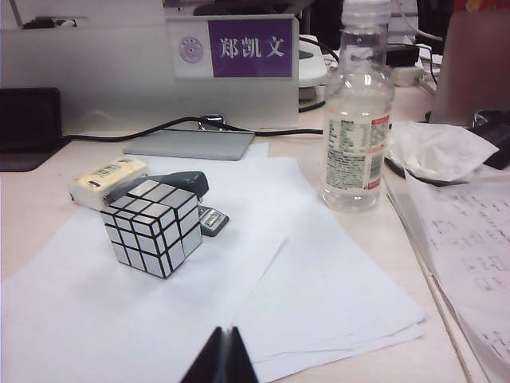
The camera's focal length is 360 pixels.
the stapler seen at (179, 185) left-right offset (cm)	left: 7.1
end effector to the stapler seen at (179, 185) axial (cm)	23.0
